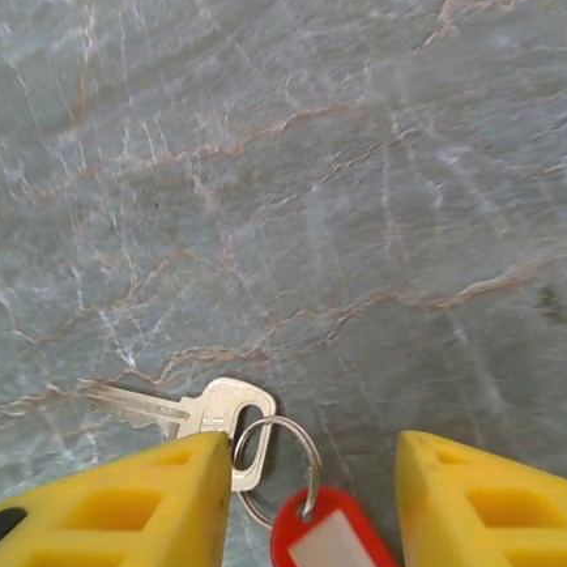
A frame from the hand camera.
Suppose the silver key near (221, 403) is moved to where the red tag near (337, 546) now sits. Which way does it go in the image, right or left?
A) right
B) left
A
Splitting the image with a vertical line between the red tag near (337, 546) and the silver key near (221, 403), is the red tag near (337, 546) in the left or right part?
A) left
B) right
B
